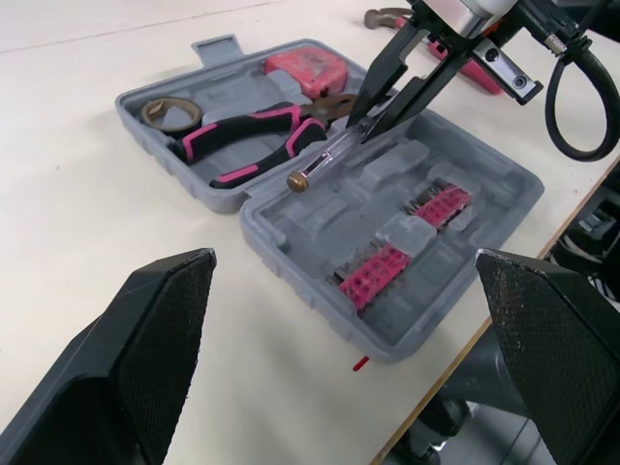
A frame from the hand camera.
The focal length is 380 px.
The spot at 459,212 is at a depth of twenty-five centimetres.
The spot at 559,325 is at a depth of seven centimetres.
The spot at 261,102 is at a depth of thirty centimetres.
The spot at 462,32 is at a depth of seventeen centimetres.
